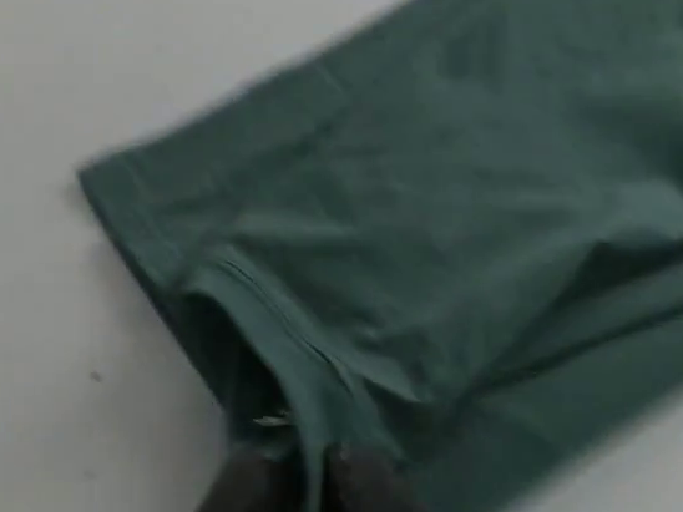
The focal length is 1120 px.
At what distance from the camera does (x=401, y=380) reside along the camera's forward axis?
1.405ft

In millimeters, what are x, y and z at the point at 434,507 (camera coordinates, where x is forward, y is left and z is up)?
(427, -35, -95)

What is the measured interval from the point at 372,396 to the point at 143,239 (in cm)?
16.1

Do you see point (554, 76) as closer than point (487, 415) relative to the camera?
No

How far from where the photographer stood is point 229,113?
1.894 feet

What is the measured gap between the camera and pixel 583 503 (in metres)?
0.442

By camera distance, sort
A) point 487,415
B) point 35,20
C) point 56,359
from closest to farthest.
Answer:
point 487,415
point 56,359
point 35,20

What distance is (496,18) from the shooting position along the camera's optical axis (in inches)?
21.92

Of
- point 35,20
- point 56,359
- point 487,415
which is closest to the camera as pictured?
point 487,415

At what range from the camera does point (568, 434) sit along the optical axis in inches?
17.33

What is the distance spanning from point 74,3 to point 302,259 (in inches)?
10.31

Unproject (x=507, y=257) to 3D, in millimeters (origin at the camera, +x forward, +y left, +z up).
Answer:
(465, -68, 0)

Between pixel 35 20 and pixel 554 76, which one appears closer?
pixel 554 76

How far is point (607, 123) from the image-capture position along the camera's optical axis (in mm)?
516

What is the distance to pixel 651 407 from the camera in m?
0.463

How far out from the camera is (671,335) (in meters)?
0.452

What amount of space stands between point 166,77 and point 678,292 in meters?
0.295

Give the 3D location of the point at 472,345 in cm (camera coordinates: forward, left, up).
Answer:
(43.6, -5.0, -3.5)

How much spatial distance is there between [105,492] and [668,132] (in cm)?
28.8

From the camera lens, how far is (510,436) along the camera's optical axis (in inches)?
17.05

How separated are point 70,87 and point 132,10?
0.064m

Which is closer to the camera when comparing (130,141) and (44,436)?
(44,436)

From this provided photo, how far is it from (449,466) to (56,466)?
0.169m
